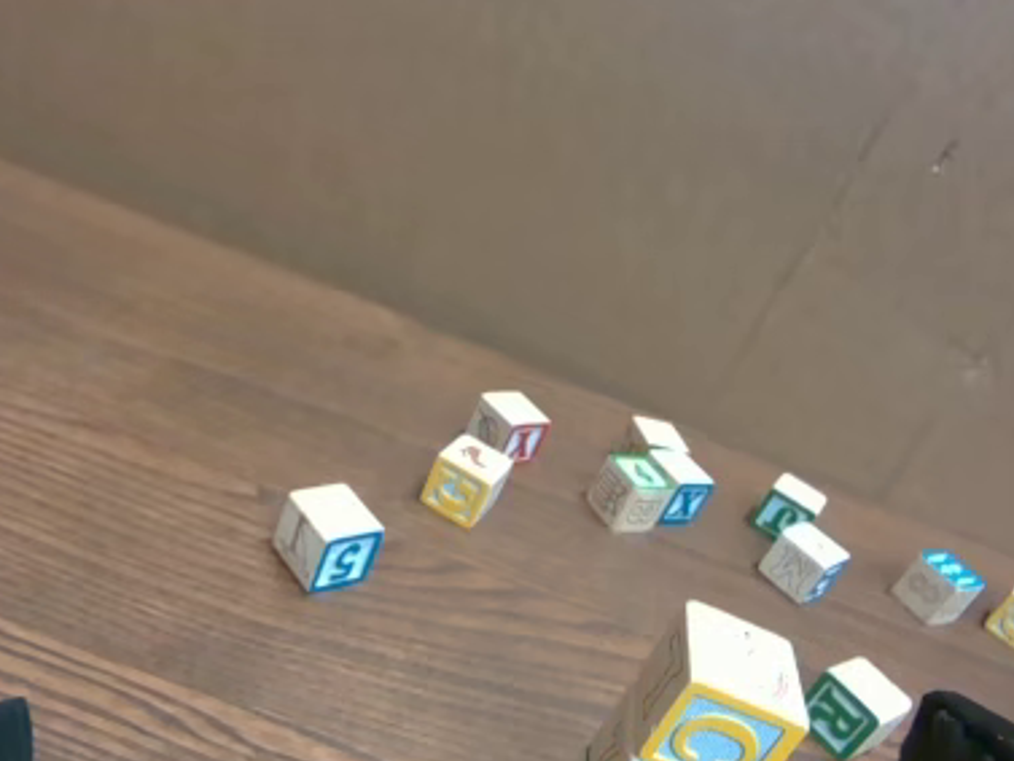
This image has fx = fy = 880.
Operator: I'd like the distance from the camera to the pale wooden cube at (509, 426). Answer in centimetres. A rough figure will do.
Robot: 48 centimetres
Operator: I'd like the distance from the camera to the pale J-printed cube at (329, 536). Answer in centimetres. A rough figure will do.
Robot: 34 centimetres
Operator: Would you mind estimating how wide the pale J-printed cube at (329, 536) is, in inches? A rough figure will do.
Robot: 2 inches
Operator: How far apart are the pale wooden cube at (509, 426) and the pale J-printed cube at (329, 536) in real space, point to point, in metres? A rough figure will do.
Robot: 0.17 metres
